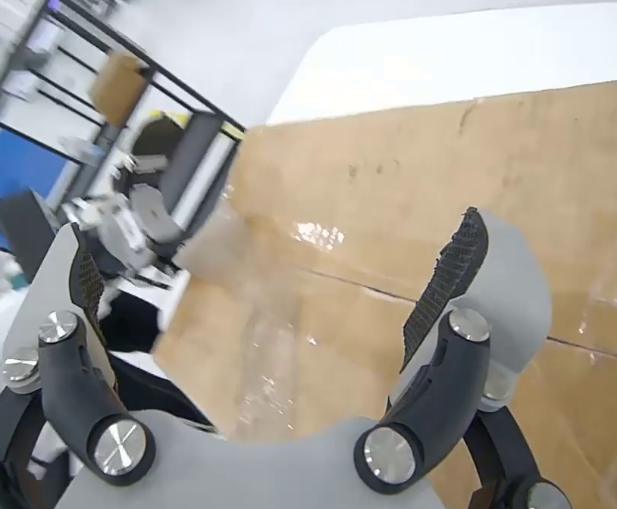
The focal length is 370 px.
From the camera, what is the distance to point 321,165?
272 millimetres

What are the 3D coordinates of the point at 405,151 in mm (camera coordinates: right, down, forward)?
(60, -65, 228)

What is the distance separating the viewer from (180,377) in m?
0.302

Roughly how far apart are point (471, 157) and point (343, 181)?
0.280ft

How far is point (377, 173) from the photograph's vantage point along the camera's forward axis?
239mm

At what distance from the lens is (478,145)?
0.199 metres

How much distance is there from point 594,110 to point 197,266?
28.4 cm

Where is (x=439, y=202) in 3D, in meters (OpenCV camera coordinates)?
(0.071, -0.029, 0.208)

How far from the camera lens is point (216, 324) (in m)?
0.296

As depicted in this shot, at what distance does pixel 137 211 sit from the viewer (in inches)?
12.26

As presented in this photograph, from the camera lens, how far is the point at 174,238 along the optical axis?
318 mm

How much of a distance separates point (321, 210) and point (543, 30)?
31.6 cm

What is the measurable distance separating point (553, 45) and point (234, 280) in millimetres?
381

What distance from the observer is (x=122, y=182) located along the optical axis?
12.03 inches

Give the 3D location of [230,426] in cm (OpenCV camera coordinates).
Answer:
(-5.5, 11.6, 25.8)

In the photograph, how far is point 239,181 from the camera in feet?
1.095
